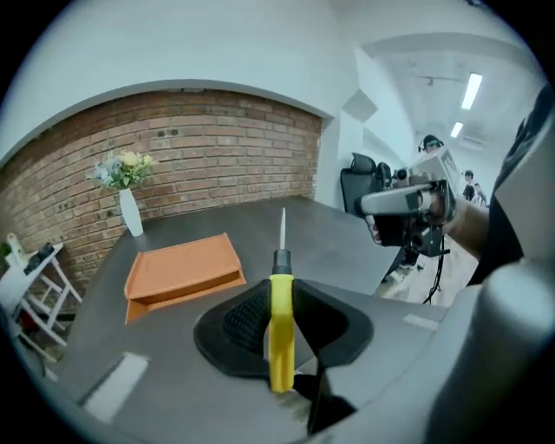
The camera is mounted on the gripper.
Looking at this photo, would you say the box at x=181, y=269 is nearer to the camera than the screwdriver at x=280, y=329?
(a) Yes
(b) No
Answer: b
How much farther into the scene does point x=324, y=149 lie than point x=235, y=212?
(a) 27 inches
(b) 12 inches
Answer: b
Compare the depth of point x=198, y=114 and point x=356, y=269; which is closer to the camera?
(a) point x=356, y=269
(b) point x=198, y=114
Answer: a
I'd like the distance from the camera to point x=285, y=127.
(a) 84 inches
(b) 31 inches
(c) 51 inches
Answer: b
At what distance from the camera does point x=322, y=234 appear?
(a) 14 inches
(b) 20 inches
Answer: b
